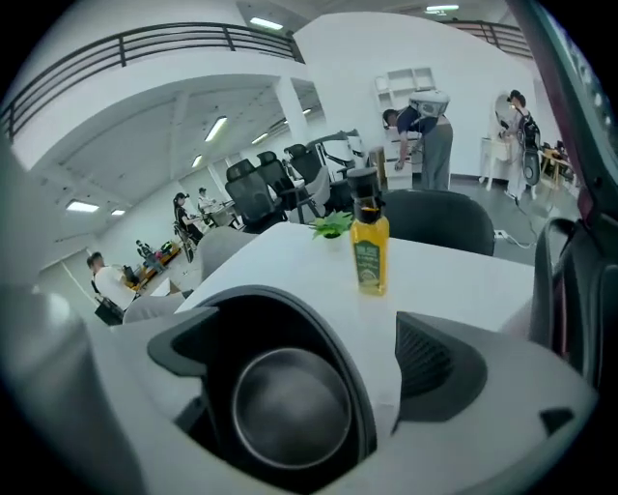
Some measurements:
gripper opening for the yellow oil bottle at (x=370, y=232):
4.8 cm
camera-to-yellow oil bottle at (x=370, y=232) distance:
17.2 cm
